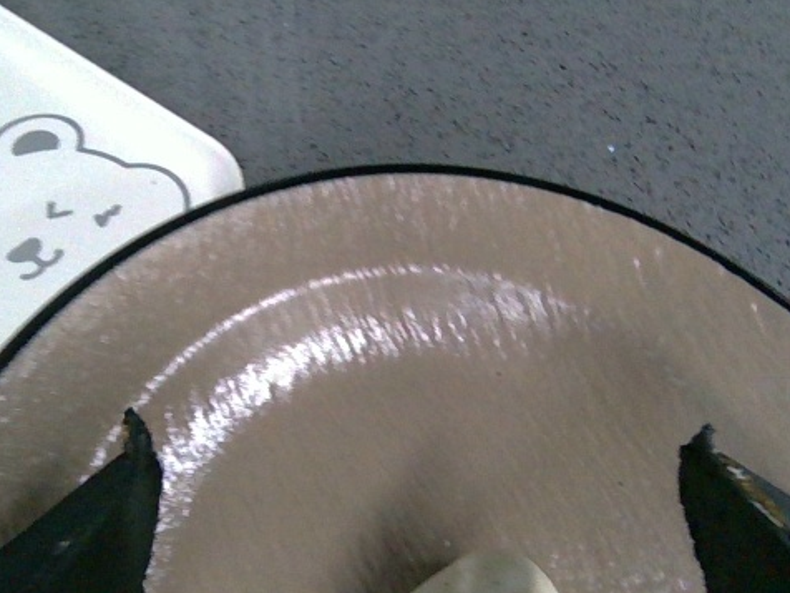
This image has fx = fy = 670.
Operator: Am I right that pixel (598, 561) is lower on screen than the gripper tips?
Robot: yes
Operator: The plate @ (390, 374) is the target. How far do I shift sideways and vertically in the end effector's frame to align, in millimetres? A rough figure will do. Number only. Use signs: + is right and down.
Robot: [1, 26]
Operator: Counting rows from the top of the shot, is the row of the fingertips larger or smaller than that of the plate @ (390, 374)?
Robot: larger
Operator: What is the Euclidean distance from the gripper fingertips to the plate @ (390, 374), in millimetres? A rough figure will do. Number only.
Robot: 68
